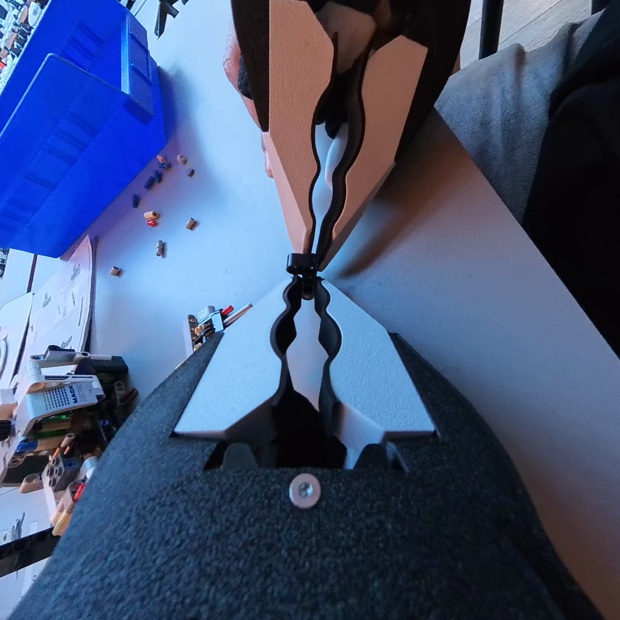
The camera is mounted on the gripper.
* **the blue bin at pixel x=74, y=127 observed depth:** 257 mm
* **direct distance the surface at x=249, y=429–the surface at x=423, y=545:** 42 mm
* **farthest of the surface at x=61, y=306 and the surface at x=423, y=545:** The surface at x=61, y=306
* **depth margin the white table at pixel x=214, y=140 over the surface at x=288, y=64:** 151 mm
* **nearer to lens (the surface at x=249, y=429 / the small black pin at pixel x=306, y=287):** The surface at x=249, y=429
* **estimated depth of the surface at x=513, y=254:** 111 mm
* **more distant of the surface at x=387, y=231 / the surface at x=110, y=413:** The surface at x=110, y=413
